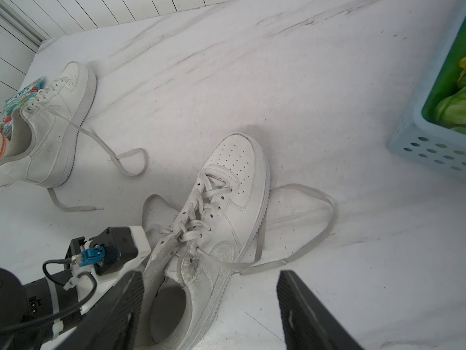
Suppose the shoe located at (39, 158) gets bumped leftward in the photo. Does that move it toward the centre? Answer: no
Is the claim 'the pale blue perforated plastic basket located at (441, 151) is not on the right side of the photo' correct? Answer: no
